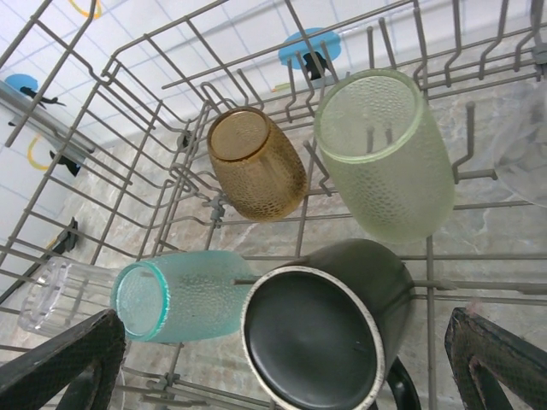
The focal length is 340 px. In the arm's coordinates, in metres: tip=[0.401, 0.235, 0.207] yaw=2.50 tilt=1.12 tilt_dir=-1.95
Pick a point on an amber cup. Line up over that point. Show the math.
Amber cup: at (257, 164)
Where the gripper would land: (367, 366)
Gap right in the image ≈ -0.052 m
Gap up in the image ≈ 0.132 m
Image right, in the arm's axes = (cos(yaw), sin(yaw)) = (cos(2.50), sin(2.50)) = (-0.801, 0.598)
Image up, in the arm's axes = (-sin(yaw), cos(yaw)) = (-0.598, -0.801)
Move = gap right × image right + gap up × image up = -0.052 × (-0.801, 0.598) + 0.132 × (-0.598, -0.801) = (-0.037, -0.137) m
Target = tip + move = (0.401, 0.235) + (-0.037, -0.137) = (0.364, 0.098) m
Distance to move = √((-0.037)² + (-0.137)²) = 0.142 m
Lined up before moving (within 0.02 m)? 0.142 ≥ 0.02, so no
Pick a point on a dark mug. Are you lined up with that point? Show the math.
Dark mug: at (326, 319)
Where the gripper would land: (367, 366)
Gap right in the image ≈ -0.015 m
Gap up in the image ≈ 0.022 m
Image right, in the arm's axes = (cos(yaw), sin(yaw)) = (cos(2.50), sin(2.50)) = (-0.801, 0.598)
Image up, in the arm's axes = (-sin(yaw), cos(yaw)) = (-0.598, -0.801)
Move = gap right × image right + gap up × image up = -0.015 × (-0.801, 0.598) + 0.022 × (-0.598, -0.801) = (-0.001, -0.027) m
Target = tip + move = (0.401, 0.235) + (-0.001, -0.027) = (0.400, 0.208) m
Distance to move = √((-0.001)² + (-0.027)²) = 0.027 m
Lined up (within 0.02 m)? 0.027 ≥ 0.02, so no
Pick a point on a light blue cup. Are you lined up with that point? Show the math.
Light blue cup: at (175, 298)
Where the gripper would land: (367, 366)
Gap right in the image ≈ -0.121 m
Gap up in the image ≈ 0.050 m
Image right, in the arm's axes = (cos(yaw), sin(yaw)) = (cos(2.50), sin(2.50)) = (-0.801, 0.598)
Image up, in the arm's axes = (-sin(yaw), cos(yaw)) = (-0.598, -0.801)
Move = gap right × image right + gap up × image up = -0.121 × (-0.801, 0.598) + 0.050 × (-0.598, -0.801) = (0.067, -0.112) m
Target = tip + move = (0.401, 0.235) + (0.067, -0.112) = (0.468, 0.123) m
Distance to move = √(0.067² + (-0.112)²) = 0.131 m
Lined up (within 0.02 m)? 0.131 ≥ 0.02, so no
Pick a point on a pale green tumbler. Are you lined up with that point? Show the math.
Pale green tumbler: at (379, 137)
Where the gripper would land: (367, 366)
Gap right in the image ≈ 0.033 m
Gap up in the image ≈ 0.100 m
Image right, in the arm's axes = (cos(yaw), sin(yaw)) = (cos(2.50), sin(2.50)) = (-0.801, 0.598)
Image up, in the arm's axes = (-sin(yaw), cos(yaw)) = (-0.598, -0.801)
Move = gap right × image right + gap up × image up = 0.033 × (-0.801, 0.598) + 0.100 × (-0.598, -0.801) = (-0.086, -0.060) m
Target = tip + move = (0.401, 0.235) + (-0.086, -0.060) = (0.315, 0.175) m
Distance to move = √((-0.086)² + (-0.060)²) = 0.105 m
Lined up (within 0.02 m)? 0.105 ≥ 0.02, so no
